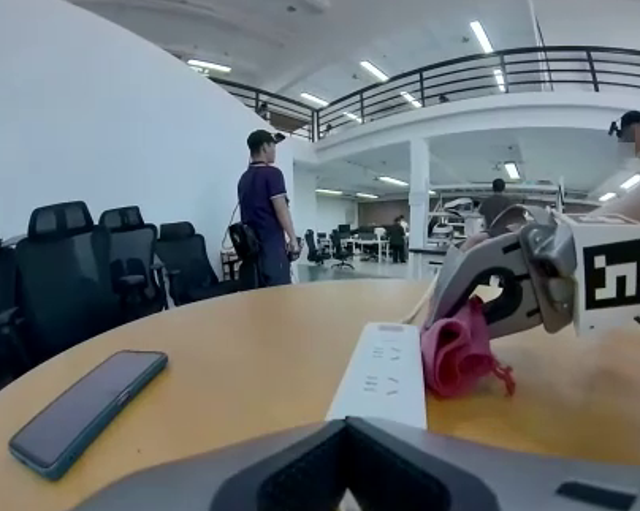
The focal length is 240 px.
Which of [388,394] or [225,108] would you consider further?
[225,108]

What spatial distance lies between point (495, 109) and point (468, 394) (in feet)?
14.576

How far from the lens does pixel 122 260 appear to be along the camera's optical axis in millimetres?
1475

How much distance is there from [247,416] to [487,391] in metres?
0.202

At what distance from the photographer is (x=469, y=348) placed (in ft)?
0.487

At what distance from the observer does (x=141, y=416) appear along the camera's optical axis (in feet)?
0.488

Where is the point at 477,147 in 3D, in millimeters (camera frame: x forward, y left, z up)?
(3877, -2857, 2138)

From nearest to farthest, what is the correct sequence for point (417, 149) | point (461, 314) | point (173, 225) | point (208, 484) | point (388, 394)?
1. point (208, 484)
2. point (388, 394)
3. point (461, 314)
4. point (173, 225)
5. point (417, 149)

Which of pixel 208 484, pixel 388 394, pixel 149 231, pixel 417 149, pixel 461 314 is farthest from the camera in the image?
pixel 417 149

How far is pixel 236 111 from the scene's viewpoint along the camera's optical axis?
108.70 inches

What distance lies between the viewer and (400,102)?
14.761ft

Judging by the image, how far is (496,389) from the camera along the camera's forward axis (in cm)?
15.4

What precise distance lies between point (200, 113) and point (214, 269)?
1707 mm

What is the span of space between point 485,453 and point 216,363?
0.857 feet

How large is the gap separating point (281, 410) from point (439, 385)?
126 millimetres

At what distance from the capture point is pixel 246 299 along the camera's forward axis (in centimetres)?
52.1

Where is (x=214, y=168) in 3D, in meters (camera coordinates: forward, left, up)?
(2.561, 1.152, 0.977)

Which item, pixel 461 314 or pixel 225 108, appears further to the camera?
pixel 225 108

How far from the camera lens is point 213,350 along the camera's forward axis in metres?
0.271

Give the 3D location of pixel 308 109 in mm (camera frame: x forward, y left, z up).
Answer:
(5151, 306, 3275)

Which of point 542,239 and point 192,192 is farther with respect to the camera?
point 192,192

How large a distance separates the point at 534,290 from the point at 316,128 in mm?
5948

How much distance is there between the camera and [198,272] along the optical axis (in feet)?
7.063
